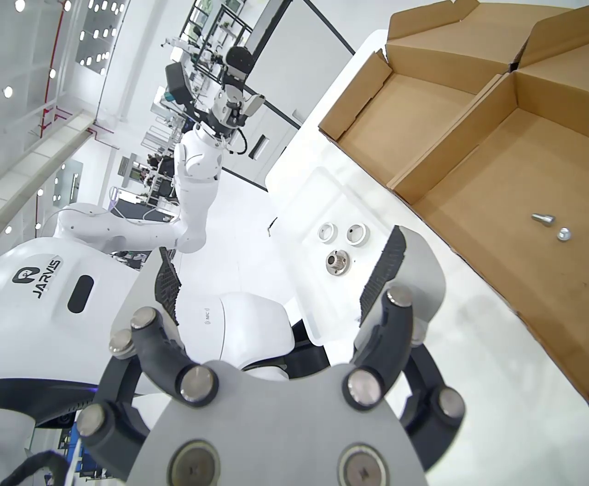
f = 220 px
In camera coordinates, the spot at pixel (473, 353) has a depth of 10.0 in.
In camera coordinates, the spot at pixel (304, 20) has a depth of 29.9 in.
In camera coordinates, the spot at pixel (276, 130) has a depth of 39.4 in.
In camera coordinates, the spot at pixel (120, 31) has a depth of 158.0 in.
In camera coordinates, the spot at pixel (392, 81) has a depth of 19.6 in.
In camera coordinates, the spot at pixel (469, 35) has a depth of 13.6 in.
